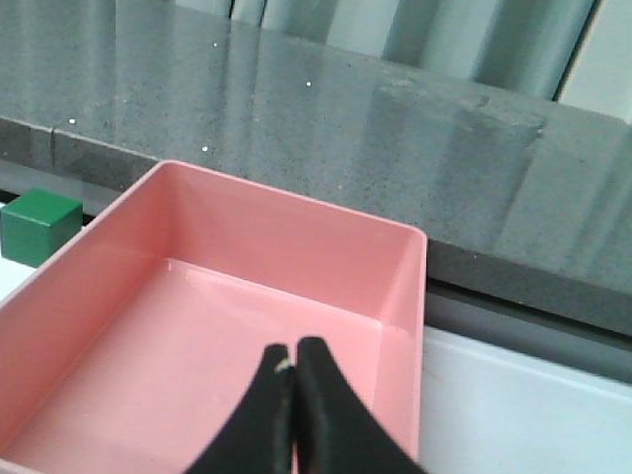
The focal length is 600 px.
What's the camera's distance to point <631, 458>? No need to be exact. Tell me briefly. Its depth is about 0.49 m.
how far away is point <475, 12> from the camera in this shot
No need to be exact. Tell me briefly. Its depth is about 1.01 m.
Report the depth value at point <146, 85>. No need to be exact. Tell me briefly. Roughly 0.68 m.
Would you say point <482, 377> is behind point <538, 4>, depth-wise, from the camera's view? no
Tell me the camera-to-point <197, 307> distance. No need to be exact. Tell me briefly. Point <197, 307> sits about 0.51 m away.
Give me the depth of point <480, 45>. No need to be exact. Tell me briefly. Estimated at 1.02 m.
